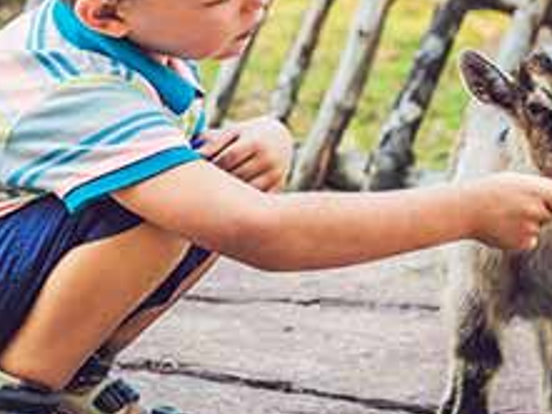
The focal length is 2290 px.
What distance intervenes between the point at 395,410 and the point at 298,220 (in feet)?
2.95

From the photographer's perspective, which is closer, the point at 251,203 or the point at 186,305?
the point at 251,203

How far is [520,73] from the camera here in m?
3.30

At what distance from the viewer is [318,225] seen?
9.70 feet

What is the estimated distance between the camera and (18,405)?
3151mm

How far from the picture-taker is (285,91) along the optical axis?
5958 mm

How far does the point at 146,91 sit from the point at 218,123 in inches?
125

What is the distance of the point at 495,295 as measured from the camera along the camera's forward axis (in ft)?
11.1

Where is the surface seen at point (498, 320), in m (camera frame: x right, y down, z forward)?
(0.33, 0.17, 3.42)

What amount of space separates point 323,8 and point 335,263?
10.0 ft

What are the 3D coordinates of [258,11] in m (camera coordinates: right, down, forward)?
(-0.02, -0.27, 3.11)

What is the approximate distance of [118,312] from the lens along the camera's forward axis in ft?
10.1

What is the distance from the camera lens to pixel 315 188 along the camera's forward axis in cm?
580

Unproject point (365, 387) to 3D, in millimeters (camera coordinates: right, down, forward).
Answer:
(154, 309, 3914)

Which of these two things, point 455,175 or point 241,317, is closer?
point 455,175

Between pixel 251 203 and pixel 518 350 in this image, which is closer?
pixel 251 203

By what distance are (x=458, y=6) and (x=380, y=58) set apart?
288 cm

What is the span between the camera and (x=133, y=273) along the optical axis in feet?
9.93

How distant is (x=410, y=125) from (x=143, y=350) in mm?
1569

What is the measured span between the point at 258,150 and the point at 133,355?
1003mm

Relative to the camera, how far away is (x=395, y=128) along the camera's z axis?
219 inches

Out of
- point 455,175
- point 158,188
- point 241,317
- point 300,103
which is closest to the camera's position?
point 158,188

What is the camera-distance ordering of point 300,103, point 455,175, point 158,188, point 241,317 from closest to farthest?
point 158,188 < point 455,175 < point 241,317 < point 300,103
